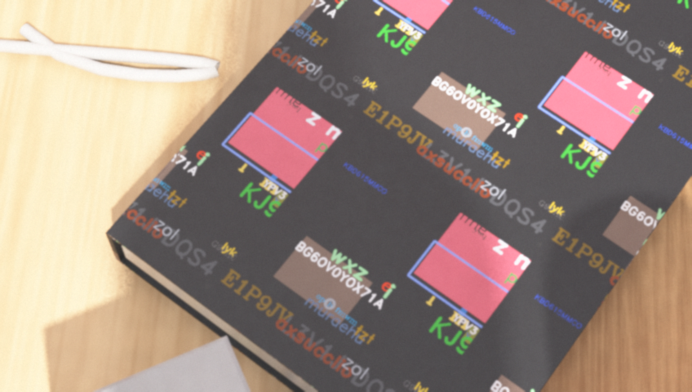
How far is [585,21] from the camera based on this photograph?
392 mm

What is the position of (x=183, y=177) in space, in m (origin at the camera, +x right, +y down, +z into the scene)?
(-0.047, -0.005, 0.367)

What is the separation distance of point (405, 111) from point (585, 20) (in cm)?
6.5

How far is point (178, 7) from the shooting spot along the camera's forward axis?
0.42m

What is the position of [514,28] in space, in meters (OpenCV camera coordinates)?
(0.052, -0.051, 0.390)

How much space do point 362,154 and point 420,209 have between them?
0.079ft

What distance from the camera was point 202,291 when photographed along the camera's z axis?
354 mm

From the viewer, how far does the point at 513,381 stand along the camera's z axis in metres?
0.35

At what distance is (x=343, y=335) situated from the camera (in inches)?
13.76

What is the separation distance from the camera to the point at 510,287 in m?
0.36

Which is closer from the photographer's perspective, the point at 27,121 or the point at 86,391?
the point at 86,391

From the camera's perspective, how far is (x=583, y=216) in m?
0.37

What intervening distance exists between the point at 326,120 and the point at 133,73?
6.9 centimetres

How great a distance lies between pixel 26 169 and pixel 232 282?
0.272 ft

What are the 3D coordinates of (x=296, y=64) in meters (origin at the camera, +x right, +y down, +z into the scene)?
(-0.015, -0.040, 0.383)

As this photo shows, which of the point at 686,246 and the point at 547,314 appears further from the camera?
the point at 686,246

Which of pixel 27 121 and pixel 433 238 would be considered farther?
pixel 27 121

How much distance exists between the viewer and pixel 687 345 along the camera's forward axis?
0.38 m

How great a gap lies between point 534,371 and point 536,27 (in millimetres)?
109

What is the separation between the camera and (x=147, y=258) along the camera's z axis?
35.7cm

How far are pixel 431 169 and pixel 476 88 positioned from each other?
3.1 centimetres
